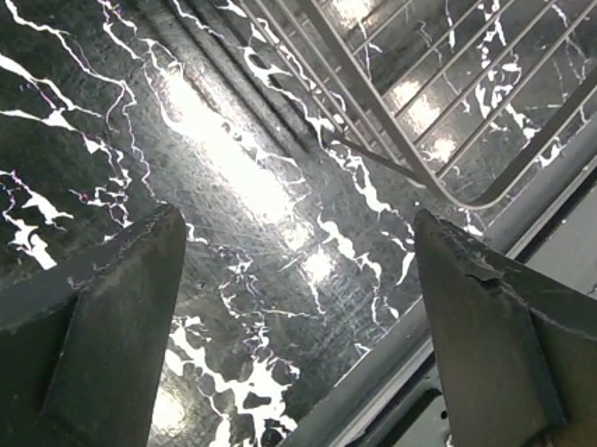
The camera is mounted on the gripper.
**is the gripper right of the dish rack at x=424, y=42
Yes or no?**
no

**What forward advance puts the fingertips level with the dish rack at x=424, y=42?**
197 mm

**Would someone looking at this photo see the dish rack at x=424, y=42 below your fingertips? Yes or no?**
no

